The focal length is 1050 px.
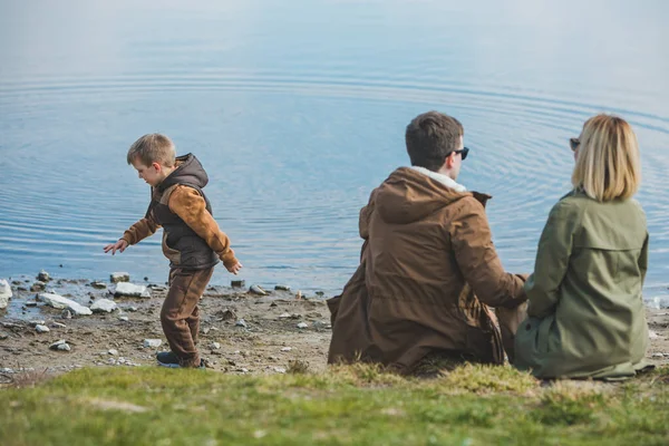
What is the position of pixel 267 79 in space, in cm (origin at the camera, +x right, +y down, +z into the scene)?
(-146, -311, 2273)

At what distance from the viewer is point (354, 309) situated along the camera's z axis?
7.32 m

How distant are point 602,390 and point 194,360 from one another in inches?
137

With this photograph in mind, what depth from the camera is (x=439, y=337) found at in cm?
698

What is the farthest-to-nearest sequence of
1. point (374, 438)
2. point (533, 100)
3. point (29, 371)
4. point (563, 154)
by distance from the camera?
point (533, 100) > point (563, 154) > point (29, 371) > point (374, 438)

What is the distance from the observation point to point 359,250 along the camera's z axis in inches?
514

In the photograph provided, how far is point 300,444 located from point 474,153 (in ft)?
42.2

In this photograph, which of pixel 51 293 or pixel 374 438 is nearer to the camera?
pixel 374 438

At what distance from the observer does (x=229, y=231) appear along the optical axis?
45.1 feet

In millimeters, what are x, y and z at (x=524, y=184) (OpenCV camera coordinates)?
(2809, -568, 15500)

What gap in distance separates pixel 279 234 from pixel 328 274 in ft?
5.13

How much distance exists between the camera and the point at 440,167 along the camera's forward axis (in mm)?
7023

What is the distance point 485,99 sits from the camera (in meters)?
20.8

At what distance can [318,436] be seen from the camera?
493 cm

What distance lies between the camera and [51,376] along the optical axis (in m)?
7.34

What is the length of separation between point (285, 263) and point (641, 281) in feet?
20.9

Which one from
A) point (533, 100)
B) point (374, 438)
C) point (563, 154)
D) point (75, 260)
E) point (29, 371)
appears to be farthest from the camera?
point (533, 100)

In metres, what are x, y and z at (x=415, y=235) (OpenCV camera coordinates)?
(0.53, 0.08, 6.92)

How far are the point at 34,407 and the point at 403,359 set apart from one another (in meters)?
2.58

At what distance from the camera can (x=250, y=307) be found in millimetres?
10844

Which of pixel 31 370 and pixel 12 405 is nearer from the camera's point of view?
pixel 12 405

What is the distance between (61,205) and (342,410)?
9977 millimetres

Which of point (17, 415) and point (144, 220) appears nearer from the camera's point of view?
point (17, 415)
